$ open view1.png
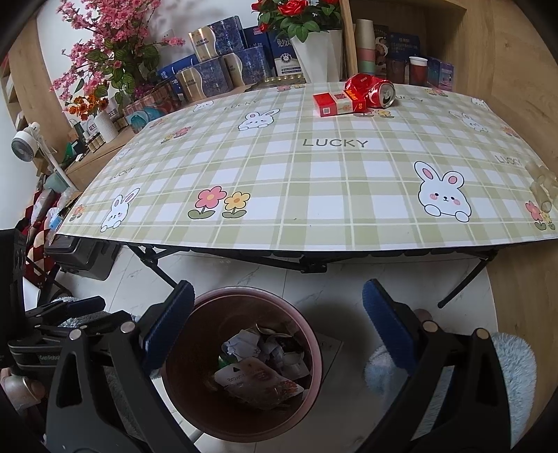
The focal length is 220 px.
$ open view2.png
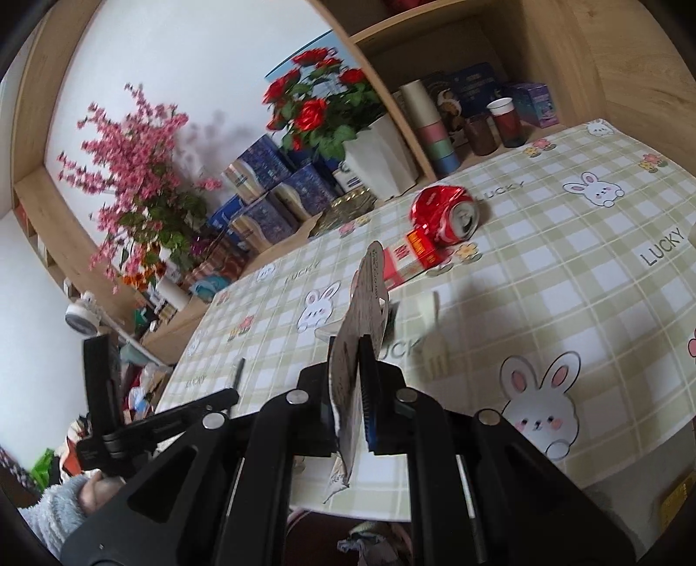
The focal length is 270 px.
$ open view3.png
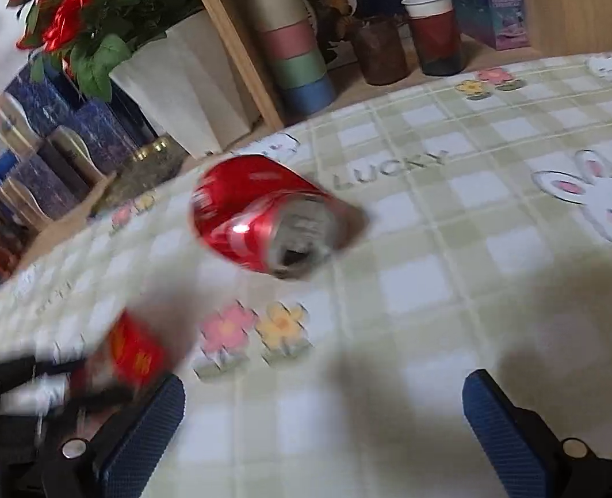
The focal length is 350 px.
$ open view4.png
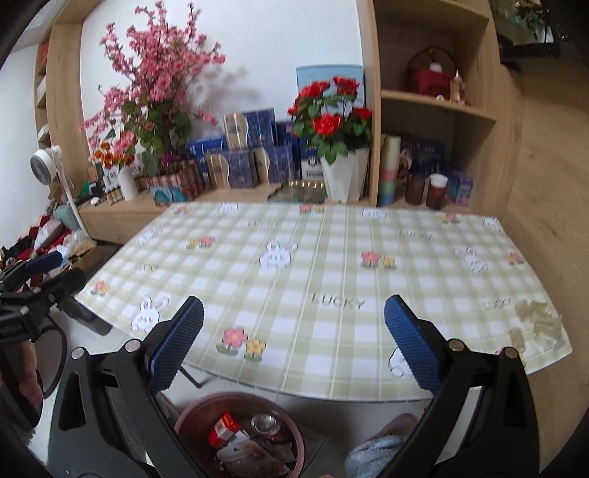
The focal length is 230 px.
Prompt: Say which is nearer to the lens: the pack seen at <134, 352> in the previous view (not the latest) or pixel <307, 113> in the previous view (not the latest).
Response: pack seen at <134, 352> in the previous view (not the latest)

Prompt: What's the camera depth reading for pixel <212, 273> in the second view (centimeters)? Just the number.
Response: 85.0

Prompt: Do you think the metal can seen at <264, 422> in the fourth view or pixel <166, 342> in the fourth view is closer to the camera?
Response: pixel <166, 342> in the fourth view

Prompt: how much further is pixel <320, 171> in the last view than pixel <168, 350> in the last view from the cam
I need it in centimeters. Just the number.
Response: 87.6

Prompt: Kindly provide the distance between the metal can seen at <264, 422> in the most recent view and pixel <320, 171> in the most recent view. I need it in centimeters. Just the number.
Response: 91.5

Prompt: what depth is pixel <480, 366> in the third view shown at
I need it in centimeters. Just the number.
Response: 14.2

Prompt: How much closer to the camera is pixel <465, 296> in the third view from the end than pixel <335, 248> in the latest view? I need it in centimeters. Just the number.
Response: 23.4

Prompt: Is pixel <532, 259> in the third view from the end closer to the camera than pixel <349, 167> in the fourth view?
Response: Yes

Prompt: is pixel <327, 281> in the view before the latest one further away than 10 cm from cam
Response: Yes

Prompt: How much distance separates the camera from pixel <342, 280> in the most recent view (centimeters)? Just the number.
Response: 42.1

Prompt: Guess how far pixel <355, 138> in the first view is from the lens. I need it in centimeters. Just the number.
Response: 28.2

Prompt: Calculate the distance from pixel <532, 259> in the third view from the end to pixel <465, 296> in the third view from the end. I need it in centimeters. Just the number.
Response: 9.1

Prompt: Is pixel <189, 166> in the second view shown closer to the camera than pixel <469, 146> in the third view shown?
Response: No

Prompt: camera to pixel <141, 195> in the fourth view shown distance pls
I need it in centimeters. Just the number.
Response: 110.2

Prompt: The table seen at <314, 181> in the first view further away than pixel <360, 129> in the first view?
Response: No

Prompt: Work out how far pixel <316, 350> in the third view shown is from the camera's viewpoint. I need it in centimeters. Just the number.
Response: 18.2

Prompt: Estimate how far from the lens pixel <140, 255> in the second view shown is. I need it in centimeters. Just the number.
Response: 73.4

